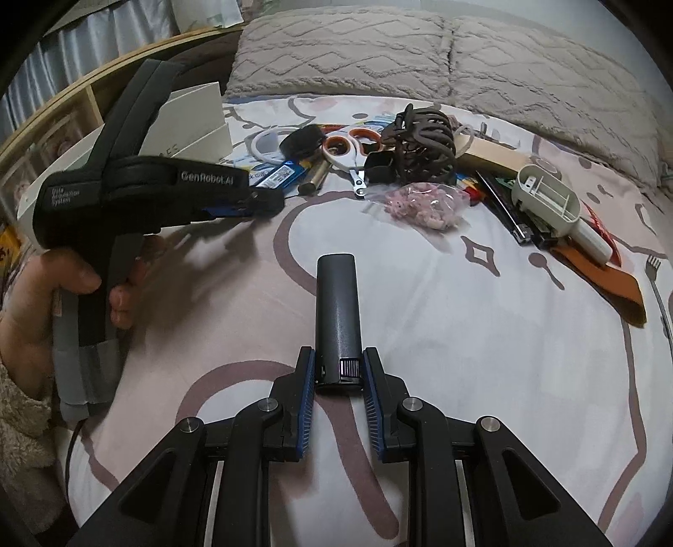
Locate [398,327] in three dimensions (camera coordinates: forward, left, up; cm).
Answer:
(12.5, -3.0, -1.9)

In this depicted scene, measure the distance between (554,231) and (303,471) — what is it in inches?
8.95

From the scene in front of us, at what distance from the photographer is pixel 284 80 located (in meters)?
0.516

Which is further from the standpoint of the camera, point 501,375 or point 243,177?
point 243,177

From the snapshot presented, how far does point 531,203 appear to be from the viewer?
0.149 meters

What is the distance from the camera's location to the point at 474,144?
7.27 inches

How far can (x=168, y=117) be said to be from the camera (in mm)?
205

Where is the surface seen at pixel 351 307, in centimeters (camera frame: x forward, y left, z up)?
(12.6, -0.6, -0.9)

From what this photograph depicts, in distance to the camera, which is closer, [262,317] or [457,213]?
[262,317]

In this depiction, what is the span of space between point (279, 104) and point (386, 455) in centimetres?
54.8

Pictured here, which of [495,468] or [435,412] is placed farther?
[435,412]

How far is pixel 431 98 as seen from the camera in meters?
0.446

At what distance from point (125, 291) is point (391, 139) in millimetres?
221

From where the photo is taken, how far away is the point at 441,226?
0.164 meters

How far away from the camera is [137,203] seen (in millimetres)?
81

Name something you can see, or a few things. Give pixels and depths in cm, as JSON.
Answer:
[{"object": "blue tube", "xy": [280, 173], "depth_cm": 21.3}]

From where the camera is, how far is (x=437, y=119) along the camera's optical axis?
178mm

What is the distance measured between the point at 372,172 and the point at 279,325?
0.493 ft
